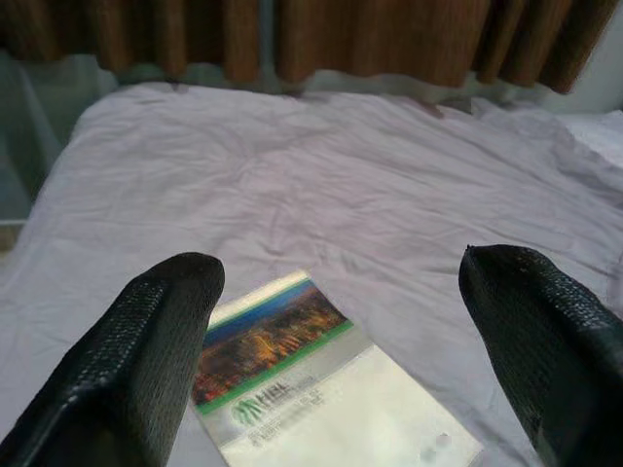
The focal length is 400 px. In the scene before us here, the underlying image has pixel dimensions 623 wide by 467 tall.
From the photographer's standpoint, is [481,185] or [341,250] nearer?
[341,250]

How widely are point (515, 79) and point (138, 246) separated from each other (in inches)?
43.09

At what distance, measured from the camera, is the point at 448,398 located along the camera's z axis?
40.6 cm

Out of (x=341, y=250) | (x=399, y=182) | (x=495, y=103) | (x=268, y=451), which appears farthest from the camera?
(x=495, y=103)

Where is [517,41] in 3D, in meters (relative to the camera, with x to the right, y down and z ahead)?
(0.556, -0.531, 1.073)

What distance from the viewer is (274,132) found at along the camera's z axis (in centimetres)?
85.8

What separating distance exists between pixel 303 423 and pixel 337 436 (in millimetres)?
33

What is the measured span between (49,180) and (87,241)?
201 mm

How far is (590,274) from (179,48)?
35.45 inches

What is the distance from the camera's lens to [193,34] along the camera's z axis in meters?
0.880

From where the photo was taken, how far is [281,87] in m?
1.031

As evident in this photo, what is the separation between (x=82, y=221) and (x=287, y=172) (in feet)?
1.129

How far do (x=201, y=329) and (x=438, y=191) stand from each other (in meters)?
0.745

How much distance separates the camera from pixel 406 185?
77.4 centimetres

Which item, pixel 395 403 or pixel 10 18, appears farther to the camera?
pixel 10 18

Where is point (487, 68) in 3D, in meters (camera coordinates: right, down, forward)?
(0.467, -0.450, 1.061)

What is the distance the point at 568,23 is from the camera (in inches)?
42.17

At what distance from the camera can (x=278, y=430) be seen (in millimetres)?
354

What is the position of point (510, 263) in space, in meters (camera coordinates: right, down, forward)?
(0.041, 0.006, 0.082)

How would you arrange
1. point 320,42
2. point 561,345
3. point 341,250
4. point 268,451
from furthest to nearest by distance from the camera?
point 320,42 → point 341,250 → point 268,451 → point 561,345

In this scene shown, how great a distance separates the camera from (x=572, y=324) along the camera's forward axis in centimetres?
6.3

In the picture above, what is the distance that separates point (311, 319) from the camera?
1.515ft

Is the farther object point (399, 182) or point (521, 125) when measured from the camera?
point (521, 125)
